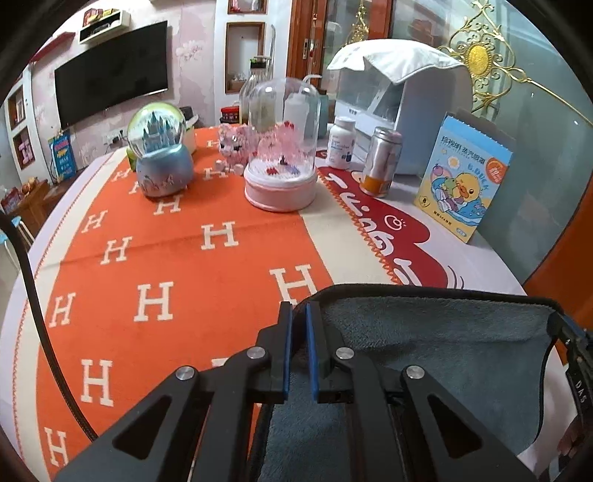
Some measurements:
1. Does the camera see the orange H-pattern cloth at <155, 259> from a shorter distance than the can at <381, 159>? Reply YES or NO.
YES
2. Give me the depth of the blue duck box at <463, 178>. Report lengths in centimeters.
26.7 cm
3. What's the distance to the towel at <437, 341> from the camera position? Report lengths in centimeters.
16.7 cm
